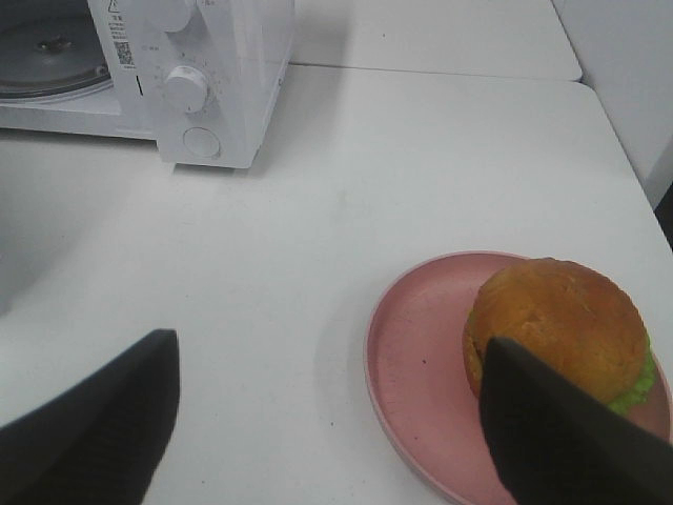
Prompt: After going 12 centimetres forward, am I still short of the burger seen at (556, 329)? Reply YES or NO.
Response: YES

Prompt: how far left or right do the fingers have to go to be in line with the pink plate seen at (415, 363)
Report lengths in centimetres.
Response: About 6.4 centimetres right.

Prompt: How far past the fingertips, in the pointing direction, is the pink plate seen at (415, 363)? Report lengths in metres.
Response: 0.228 metres from the fingertips.

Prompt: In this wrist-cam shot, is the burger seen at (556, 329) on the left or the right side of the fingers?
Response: Should be right.

